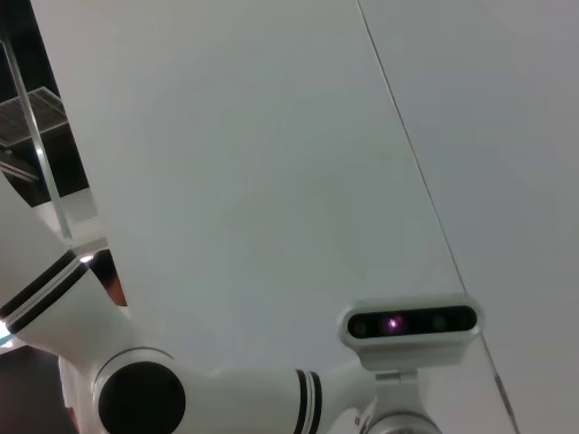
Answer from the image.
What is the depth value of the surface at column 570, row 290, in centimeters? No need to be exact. Around 74 centimeters
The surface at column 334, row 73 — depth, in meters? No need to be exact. Around 0.79 meters
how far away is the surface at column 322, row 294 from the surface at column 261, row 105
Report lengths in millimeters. Around 227 millimeters
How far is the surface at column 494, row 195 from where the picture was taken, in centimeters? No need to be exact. Around 76 centimeters
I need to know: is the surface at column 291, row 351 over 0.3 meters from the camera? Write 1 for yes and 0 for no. 1
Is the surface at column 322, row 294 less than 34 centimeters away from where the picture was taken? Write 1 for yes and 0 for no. 0
